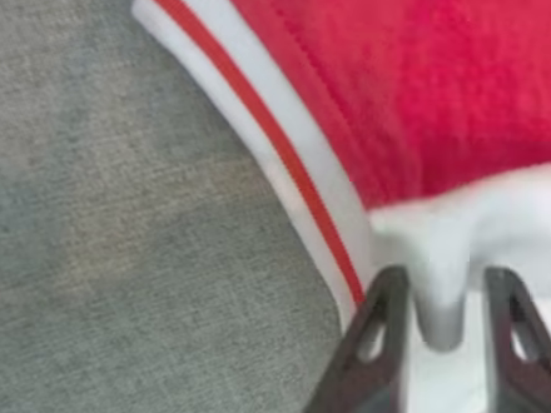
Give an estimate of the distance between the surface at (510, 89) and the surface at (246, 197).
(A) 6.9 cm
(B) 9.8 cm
A

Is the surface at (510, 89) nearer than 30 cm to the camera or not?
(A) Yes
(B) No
A

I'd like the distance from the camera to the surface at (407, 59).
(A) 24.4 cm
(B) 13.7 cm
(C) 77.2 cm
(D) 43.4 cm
B

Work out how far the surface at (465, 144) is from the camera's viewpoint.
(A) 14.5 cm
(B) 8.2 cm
A

